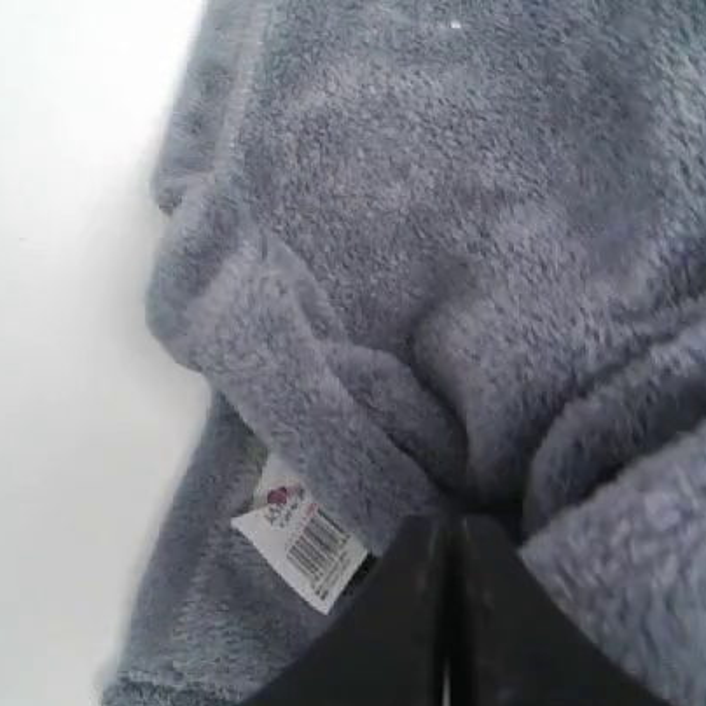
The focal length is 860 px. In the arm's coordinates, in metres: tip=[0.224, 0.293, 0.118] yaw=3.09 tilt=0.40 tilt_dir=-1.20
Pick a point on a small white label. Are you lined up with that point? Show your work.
Small white label: pixel (311, 551)
Going straight down, the gripper lands at: (506, 508)
Offset right in the image: about -0.051 m
Offset up in the image: about -0.012 m
Image right, in the arm's axes = (cos(yaw), sin(yaw)) = (cos(3.09), sin(3.09)) = (-0.999, 0.052)
Image up, in the arm's axes = (-sin(yaw), cos(yaw)) = (-0.052, -0.999)
Move = offset right * image right + offset up * image up = -0.051 * (-0.999, 0.052) + (-0.012) * (-0.052, -0.999) = (0.052, 0.009) m
Goal = tip + move = (0.224, 0.293) + (0.052, 0.009) = (0.276, 0.302) m
Distance to move = sqrt(0.052^2 + 0.009^2) = 0.053 m
Lined up (within 0.02 m)? 0.053 >= 0.02, so no
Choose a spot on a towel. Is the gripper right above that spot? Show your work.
Towel: pixel (622, 278)
Going straight down, the gripper lands at: (506, 508)
Offset right in the image: about 0.026 m
Offset up in the image: about 0.056 m
Image right, in the arm's axes = (cos(yaw), sin(yaw)) = (cos(3.09), sin(3.09)) = (-0.999, 0.052)
Image up, in the arm's axes = (-sin(yaw), cos(yaw)) = (-0.052, -0.999)
Move = offset right * image right + offset up * image up = 0.026 * (-0.999, 0.052) + 0.056 * (-0.052, -0.999) = (-0.029, -0.055) m
Goal = tip + move = (0.224, 0.293) + (-0.029, -0.055) = (0.195, 0.238) m
Distance to move = sqrt((-0.029)^2 + (-0.055)^2) = 0.062 m
Lined up (within 0.02 m)? 0.062 >= 0.02, so no
